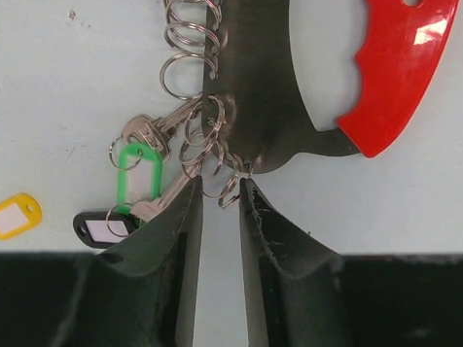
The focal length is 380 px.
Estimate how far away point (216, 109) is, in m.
0.163
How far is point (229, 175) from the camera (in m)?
0.173
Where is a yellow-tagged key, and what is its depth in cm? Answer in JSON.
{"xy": [17, 215], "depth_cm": 22.6}
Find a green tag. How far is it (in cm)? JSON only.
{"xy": [137, 183], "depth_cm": 18.9}
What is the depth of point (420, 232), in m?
0.153
